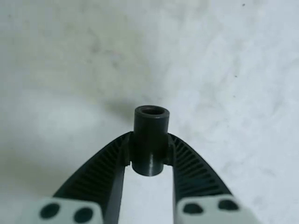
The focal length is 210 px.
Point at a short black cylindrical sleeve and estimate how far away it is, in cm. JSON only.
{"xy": [151, 122], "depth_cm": 11.2}
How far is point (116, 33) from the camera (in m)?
0.123
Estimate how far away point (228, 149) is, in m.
0.147
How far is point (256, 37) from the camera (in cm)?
12.3
